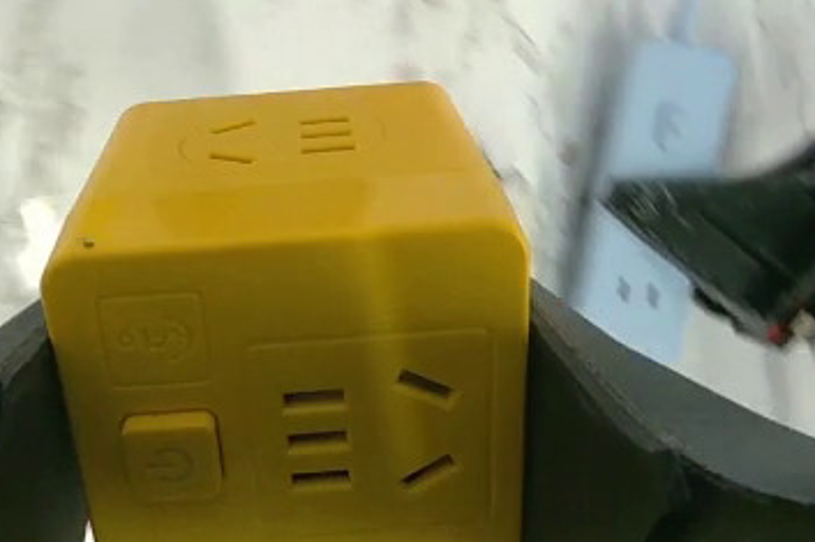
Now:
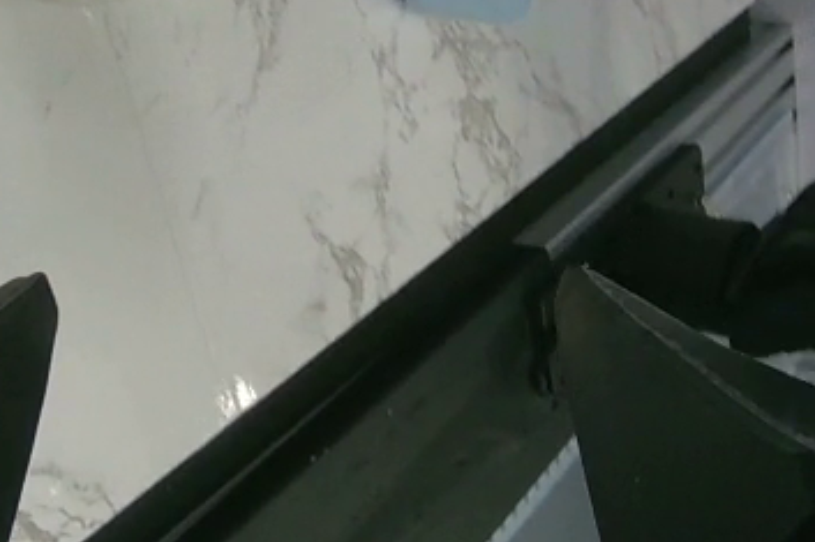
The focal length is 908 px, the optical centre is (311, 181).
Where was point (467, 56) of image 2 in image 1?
hidden
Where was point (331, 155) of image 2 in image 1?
out of view
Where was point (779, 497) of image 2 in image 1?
on the gripper
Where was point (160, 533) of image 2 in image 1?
out of view
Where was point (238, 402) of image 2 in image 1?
out of view
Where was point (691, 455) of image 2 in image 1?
on the gripper
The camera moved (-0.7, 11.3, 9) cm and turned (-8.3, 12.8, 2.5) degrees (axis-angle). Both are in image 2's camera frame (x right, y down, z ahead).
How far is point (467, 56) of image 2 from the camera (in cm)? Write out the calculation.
Same point in image 1: hidden, so can't triangulate
Estimated depth ≈ 38.9 cm
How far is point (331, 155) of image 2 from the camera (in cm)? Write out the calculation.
Same point in image 1: out of view, so can't triangulate
Estimated depth ≈ 33.3 cm
